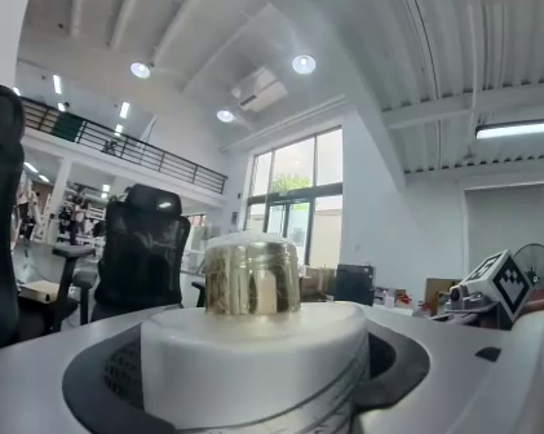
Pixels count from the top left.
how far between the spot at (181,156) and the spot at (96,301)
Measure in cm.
568.4 centimeters
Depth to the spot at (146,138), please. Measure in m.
4.662 meters
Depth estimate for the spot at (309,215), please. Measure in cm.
498.3 centimeters
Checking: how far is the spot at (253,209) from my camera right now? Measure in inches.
239.7 inches
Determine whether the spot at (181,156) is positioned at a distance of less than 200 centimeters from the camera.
no
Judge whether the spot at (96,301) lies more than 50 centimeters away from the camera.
yes
